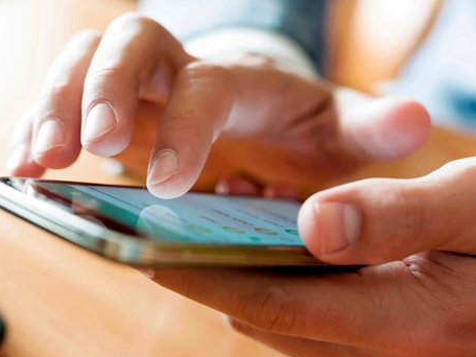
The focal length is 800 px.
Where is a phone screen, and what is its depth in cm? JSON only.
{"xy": [175, 214], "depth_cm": 24.3}
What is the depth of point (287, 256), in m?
0.21
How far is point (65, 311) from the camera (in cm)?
30.7
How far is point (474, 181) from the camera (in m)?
0.23
